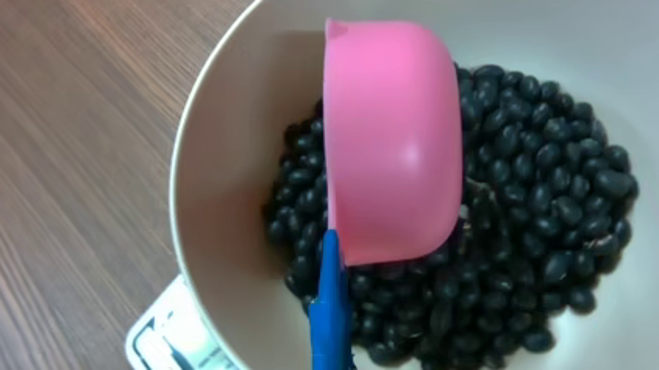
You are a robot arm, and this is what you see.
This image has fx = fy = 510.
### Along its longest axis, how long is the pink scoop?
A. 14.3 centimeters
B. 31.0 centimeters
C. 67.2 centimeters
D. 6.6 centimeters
D

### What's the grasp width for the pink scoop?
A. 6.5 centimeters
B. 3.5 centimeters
B

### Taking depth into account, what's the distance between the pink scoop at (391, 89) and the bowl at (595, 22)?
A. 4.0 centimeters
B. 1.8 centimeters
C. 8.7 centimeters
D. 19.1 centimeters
C

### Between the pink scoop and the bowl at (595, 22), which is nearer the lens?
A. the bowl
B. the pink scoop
B

